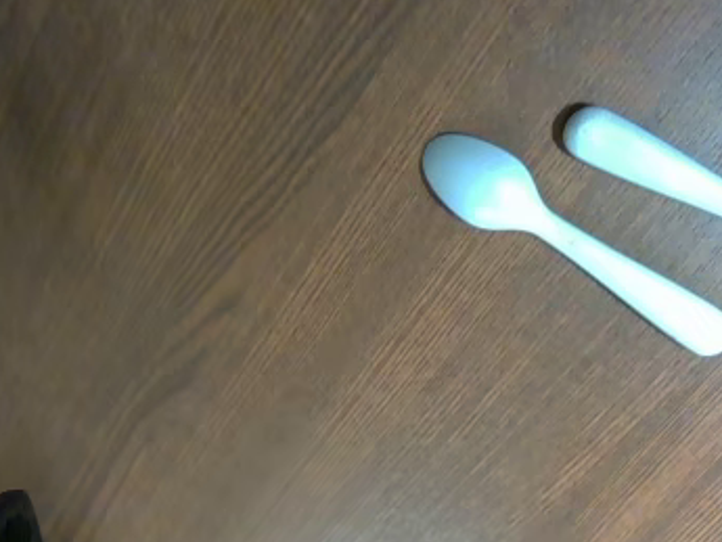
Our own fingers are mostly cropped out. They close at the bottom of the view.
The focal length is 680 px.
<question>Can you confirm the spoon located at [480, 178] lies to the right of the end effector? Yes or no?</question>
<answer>Yes.</answer>
